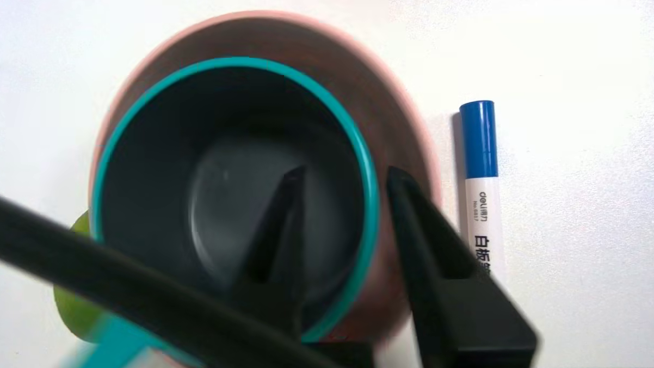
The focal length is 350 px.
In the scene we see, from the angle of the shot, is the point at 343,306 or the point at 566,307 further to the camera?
the point at 566,307

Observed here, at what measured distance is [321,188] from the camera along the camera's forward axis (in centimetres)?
19.5

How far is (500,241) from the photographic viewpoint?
0.174 m

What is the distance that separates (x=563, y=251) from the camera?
17.5 cm

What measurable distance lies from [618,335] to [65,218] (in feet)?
1.162

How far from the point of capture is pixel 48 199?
0.871 ft

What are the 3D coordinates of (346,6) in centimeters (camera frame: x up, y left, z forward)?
(10.6, -1.2, 21.0)

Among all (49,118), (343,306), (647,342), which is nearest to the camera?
(343,306)

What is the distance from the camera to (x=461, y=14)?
0.634 feet

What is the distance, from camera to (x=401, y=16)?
20.2 cm

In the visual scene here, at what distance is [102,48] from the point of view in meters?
0.258

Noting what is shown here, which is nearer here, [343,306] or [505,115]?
[343,306]

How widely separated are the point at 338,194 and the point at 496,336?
12.4cm

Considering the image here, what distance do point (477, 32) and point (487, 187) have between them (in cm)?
8.5

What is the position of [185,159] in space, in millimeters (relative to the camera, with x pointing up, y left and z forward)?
(13, 79, 194)

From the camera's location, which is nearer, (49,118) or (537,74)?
(537,74)

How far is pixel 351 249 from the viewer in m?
0.187

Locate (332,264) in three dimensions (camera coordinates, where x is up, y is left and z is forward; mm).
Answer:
(-43, -3, 188)

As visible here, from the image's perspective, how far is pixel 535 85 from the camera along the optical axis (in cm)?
18.2

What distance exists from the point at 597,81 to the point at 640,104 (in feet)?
0.069

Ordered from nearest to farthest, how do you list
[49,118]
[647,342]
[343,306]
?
[343,306], [647,342], [49,118]

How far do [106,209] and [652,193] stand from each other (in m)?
0.257
